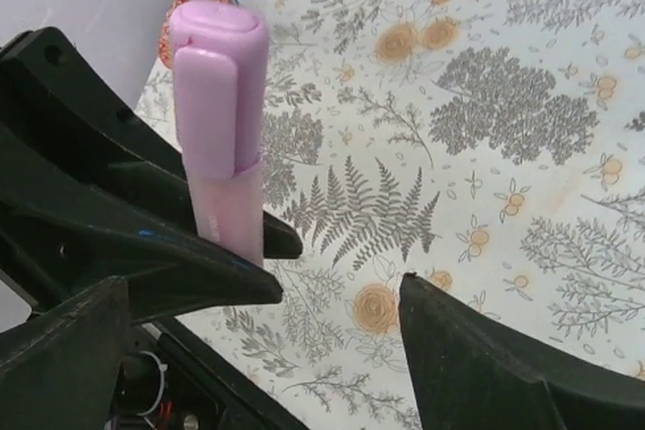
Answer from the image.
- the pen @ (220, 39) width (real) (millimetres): 23
